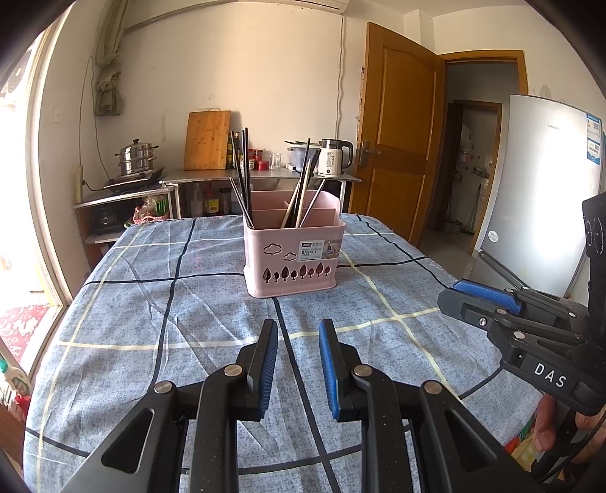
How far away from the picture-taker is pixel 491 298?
0.420 feet

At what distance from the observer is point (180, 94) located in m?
1.155

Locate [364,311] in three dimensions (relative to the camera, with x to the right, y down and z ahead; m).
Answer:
(0.097, 0.068, 0.336)

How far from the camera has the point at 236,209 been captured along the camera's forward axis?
159.0cm

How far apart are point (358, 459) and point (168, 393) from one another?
0.189 metres

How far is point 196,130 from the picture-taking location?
130.1 centimetres

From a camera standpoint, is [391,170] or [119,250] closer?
[119,250]

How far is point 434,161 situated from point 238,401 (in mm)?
2071

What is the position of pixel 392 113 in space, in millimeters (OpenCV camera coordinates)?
(639, -1057, 1277)

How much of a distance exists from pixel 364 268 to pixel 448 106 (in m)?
3.238

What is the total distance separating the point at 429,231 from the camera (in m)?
2.856

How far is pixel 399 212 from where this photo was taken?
1.720 meters

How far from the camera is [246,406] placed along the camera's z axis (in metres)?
0.064

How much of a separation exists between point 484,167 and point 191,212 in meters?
4.218

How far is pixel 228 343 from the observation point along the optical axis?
10.40 inches

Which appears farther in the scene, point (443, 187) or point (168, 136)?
point (443, 187)

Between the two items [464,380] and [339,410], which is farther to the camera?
[464,380]
